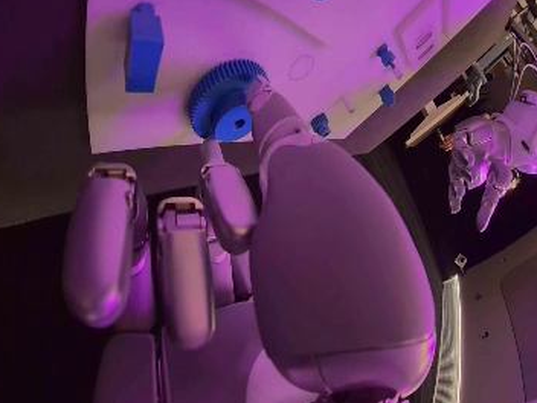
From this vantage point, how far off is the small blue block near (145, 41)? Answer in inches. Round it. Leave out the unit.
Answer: 2
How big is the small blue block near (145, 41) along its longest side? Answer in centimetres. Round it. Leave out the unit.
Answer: 3
